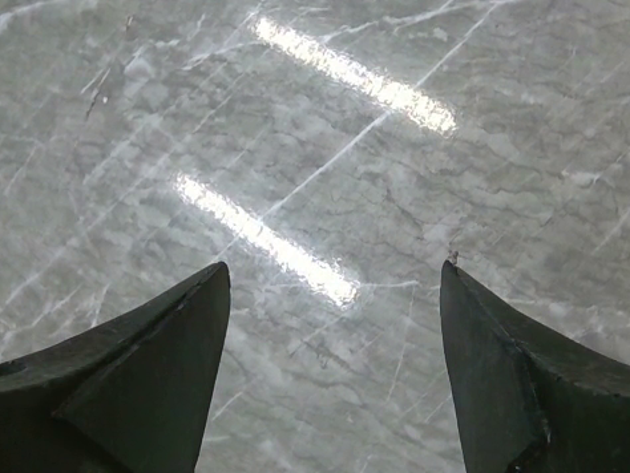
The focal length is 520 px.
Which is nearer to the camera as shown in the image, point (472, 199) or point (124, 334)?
point (124, 334)

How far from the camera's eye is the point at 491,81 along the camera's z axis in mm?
263

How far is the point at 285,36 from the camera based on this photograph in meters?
0.31

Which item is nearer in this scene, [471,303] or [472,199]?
[471,303]

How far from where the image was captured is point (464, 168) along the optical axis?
0.27 m

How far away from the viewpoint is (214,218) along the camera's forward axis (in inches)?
13.08

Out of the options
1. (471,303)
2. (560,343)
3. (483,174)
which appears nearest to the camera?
(560,343)

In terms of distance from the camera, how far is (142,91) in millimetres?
352

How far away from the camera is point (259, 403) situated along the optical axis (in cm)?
32.3

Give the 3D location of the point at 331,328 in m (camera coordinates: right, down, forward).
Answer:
(0.010, 0.053, 0.303)

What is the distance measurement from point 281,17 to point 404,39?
79mm

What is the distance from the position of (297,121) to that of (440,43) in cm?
9.3

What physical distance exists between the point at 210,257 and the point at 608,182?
9.03 inches

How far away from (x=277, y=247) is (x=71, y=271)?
16.4cm

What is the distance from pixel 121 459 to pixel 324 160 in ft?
0.76

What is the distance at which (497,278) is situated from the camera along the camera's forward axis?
0.27 m

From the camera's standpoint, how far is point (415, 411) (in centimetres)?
28.5

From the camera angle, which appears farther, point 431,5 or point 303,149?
point 303,149

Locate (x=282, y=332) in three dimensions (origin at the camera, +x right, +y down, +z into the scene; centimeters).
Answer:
(-1.9, 5.7, 31.6)

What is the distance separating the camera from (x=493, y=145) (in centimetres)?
26.3

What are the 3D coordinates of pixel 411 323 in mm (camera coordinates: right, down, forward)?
(53, 47, 284)

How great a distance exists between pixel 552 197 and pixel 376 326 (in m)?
0.12

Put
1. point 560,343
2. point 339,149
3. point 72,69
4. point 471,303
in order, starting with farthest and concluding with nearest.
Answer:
1. point 72,69
2. point 339,149
3. point 471,303
4. point 560,343
